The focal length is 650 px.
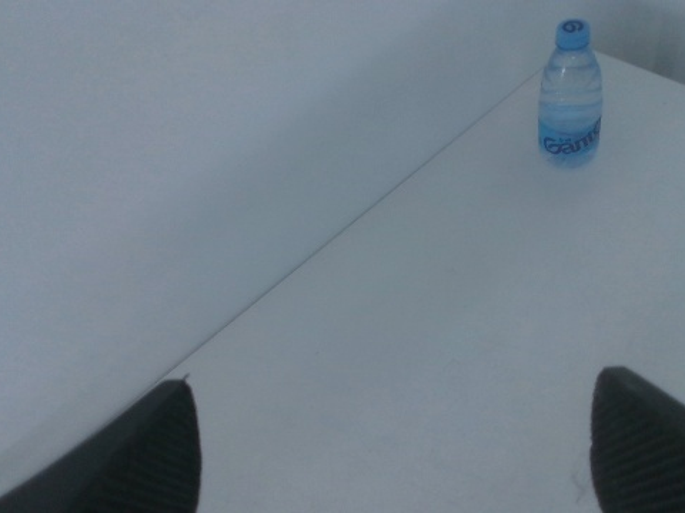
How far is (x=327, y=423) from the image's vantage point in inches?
24.31

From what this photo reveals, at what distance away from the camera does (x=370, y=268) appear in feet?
2.366

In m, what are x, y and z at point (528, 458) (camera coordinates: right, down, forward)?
(0.158, 0.171, 0.543)

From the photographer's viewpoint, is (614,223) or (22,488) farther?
(614,223)

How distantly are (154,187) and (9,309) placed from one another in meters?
0.150

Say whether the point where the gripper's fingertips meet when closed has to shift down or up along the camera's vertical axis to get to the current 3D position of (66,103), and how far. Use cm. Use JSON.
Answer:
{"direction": "up", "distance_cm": 14.1}

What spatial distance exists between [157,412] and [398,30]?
0.606 m

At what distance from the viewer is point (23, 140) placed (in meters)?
0.467

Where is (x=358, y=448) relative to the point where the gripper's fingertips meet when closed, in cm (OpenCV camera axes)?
(0.6, 14.5, 47.5)

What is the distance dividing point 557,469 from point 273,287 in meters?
0.356

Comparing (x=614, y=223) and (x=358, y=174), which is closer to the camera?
(x=614, y=223)

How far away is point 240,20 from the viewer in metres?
0.527

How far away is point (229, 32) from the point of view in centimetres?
52.6

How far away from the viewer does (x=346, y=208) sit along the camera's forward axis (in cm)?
74.2

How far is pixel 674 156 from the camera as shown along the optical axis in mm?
687

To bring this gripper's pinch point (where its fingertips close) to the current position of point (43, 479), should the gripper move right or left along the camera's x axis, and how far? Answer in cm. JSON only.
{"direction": "left", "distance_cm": 4.8}

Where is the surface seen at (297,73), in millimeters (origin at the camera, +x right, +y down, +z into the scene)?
(-41, -168, 594)

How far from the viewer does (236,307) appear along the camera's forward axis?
2.327 ft

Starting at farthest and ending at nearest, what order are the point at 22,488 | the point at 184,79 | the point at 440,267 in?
the point at 440,267 > the point at 184,79 > the point at 22,488

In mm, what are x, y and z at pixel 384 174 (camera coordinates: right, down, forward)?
(49, -96, 752)

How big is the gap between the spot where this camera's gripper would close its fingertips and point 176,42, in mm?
450

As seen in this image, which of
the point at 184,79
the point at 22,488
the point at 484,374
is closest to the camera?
the point at 22,488

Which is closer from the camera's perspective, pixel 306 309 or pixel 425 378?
pixel 425 378

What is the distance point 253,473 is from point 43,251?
269 millimetres

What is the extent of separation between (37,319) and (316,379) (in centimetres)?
25.8

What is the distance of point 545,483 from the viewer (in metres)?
0.526

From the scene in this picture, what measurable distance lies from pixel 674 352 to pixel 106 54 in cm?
52.0
